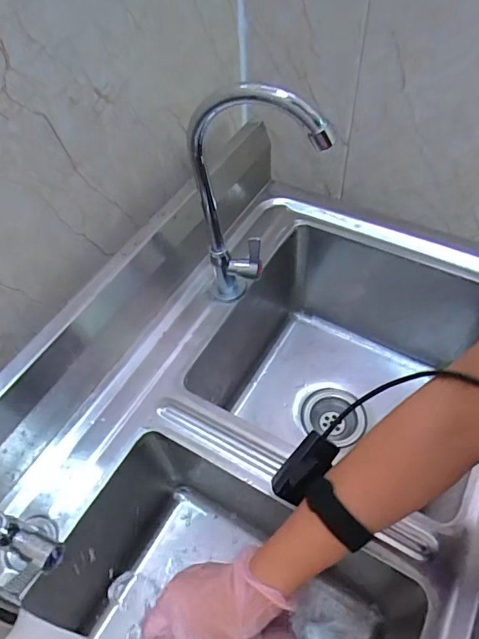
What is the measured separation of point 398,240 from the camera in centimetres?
70.7

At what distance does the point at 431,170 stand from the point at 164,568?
759mm

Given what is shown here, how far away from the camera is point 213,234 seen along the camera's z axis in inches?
24.27

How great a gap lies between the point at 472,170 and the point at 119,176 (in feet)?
1.803

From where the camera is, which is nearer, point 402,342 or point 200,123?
point 200,123

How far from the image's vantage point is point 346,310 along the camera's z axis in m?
0.892

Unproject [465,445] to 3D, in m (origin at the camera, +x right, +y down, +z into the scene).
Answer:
(0.168, 0.093, 0.340)

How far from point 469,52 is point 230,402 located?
0.635 m

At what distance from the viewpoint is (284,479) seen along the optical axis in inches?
16.76

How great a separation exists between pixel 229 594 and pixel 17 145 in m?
0.483

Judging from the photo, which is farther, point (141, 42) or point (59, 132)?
point (141, 42)

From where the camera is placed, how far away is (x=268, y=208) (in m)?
0.813

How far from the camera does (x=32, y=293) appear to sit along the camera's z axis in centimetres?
59.2

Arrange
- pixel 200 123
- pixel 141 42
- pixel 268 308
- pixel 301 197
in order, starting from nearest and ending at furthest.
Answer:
pixel 200 123
pixel 141 42
pixel 301 197
pixel 268 308

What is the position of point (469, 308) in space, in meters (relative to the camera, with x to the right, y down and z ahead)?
(0.360, -0.017, 0.718)

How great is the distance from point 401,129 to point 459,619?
2.200 feet

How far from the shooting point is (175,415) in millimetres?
563

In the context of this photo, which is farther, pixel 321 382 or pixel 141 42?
pixel 321 382

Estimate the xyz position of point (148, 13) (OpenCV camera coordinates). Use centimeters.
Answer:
(-10.7, -35.8, 53.7)

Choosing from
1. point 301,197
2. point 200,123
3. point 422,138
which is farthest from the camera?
point 301,197

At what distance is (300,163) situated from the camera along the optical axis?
35.08 inches

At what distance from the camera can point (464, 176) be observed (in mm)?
747

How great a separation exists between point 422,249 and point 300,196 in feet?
0.758
